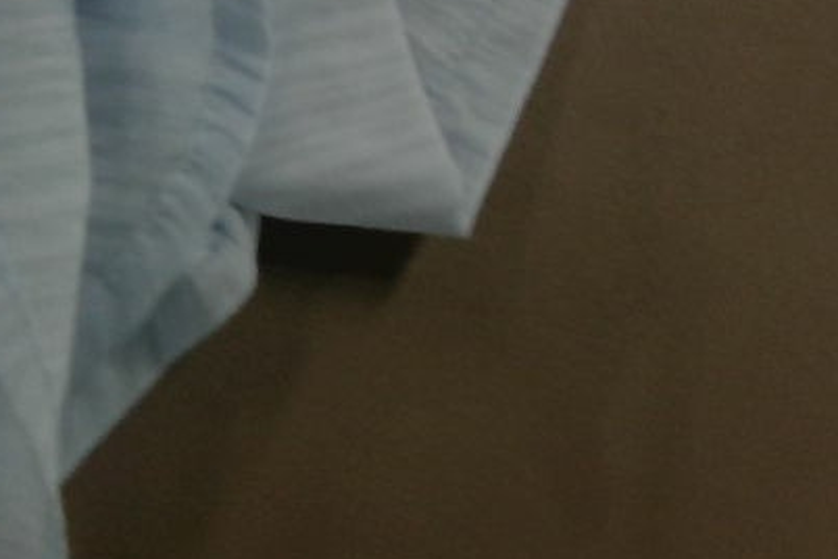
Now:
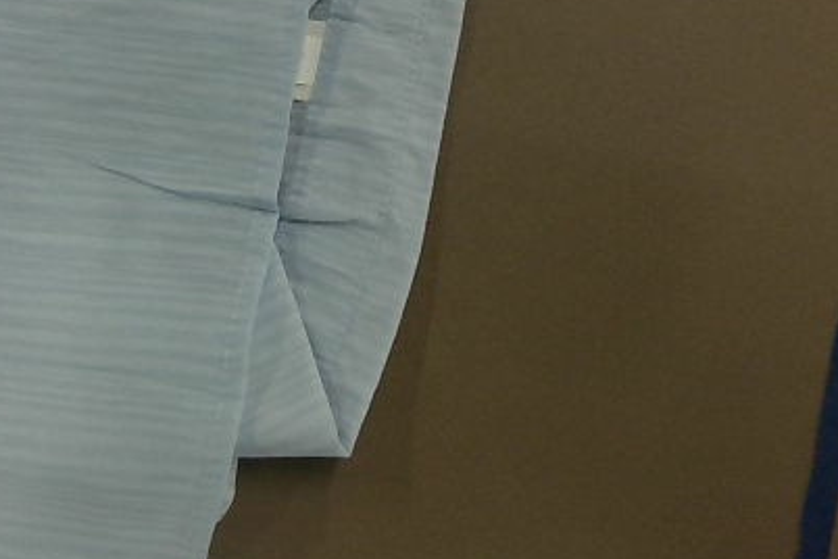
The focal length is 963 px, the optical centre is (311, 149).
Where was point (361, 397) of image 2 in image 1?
[485, 149]
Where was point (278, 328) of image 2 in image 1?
[366, 23]
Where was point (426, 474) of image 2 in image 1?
[552, 296]
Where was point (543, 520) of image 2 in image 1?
[706, 387]
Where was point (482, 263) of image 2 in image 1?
[658, 1]
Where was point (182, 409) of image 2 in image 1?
[193, 119]
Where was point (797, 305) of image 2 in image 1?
out of view
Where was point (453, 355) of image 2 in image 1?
[607, 123]
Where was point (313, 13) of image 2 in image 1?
out of view
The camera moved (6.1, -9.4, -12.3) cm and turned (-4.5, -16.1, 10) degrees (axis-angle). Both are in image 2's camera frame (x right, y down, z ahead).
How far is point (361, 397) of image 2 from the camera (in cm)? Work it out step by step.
Match in image 1: (485, 149)
Lens distortion: small
Without the rotation = (485, 149) rotated by (4.5, 16.1, -10) degrees = (778, 11)
Disparity in x = 778 - 361 = 417 px
Pixels from centre = 778 - 311 = 467 px
Depth = (focal length * move right - pixels from centre * move ahead) / disparity = (963 * 6.1 - 467 * (-12.3)) / 417 = (5874.3 - (-5744.1)) / 417 = 11618.4 / 417 = 27.9 cm
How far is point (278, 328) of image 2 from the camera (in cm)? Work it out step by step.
Match in image 1: (366, 23)
Lens distortion: small
Without the rotation = (366, 23) rotated by (4.5, 16.1, -10) degrees = (619, -97)
Disparity in y = -97 - 328 = -425 px
Pixels from centre = -97 - 149 = -246 px
Depth = (focal length * move down - pixels from centre * move ahead) / disparity = (963 * (-9.4) - (-246) * (-12.3)) / (-425) = (-9052.2 - 3025.8) / (-425) = -12078 / (-425) = 28.4 cm
